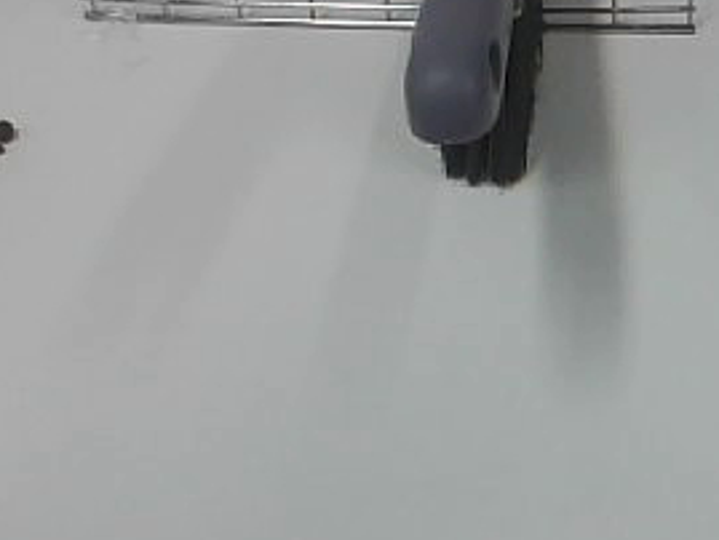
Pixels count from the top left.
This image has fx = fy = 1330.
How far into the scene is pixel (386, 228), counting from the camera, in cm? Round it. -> 55cm
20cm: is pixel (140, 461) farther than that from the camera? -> yes
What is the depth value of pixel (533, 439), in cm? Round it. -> 46cm
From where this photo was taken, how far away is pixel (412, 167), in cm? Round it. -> 58cm
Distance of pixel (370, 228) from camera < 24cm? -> no
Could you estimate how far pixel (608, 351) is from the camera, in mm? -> 487mm
